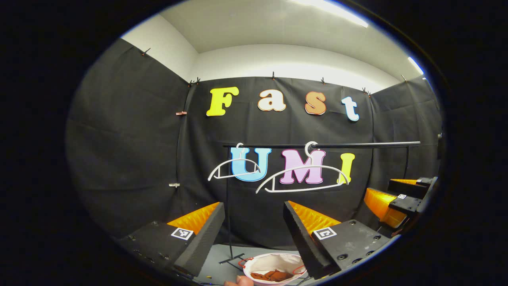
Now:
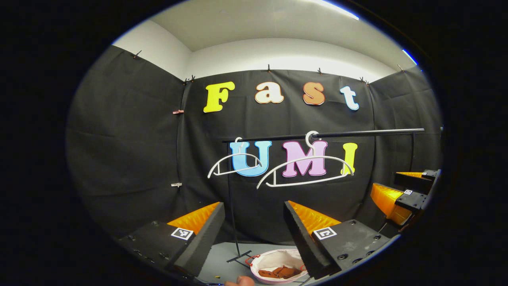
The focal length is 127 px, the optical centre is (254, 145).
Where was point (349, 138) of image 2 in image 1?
[347, 149]
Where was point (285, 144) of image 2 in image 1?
[284, 152]
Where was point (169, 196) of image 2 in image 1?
[166, 196]
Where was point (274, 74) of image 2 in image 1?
[278, 82]
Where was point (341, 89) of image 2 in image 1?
[343, 99]
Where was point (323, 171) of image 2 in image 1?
[319, 180]
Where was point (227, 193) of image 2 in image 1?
[224, 196]
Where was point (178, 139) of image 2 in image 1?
[179, 140]
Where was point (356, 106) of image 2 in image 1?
[356, 117]
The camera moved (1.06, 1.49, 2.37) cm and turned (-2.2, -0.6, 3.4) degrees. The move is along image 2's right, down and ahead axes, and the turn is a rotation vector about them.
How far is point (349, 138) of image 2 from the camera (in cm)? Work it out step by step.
In image 1: (347, 149)
Lens distortion: too large to triangulate
Depth ≈ 85.9 cm
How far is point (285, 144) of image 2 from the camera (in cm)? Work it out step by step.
In image 1: (284, 152)
Lens distortion: small
With the camera's turn undone = (284, 152) rotated by (2.2, 0.6, -3.4) degrees = (286, 145)
Disparity in x = 286 − 285 = 1 px, too small to triangulate
Depth ≈ 96.4 cm
